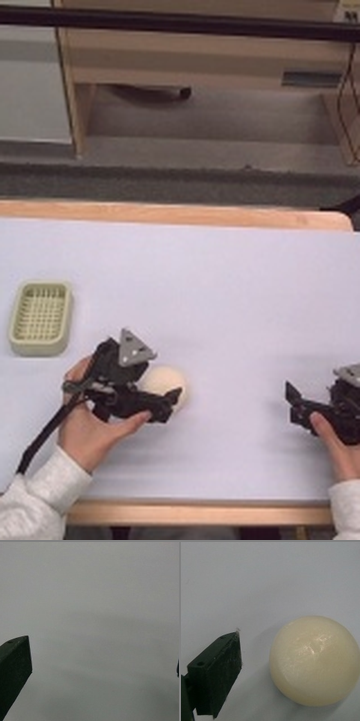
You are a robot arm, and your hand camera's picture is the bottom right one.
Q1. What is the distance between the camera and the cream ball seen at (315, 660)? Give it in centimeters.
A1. 10.2 cm.

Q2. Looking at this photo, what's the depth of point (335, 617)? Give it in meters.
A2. 0.163 m.

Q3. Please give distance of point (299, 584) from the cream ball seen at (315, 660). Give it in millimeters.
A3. 113 mm.

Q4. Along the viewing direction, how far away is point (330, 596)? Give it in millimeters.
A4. 177 mm.

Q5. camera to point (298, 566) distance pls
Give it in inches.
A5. 7.9 in.

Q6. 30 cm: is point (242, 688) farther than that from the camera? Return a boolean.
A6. False

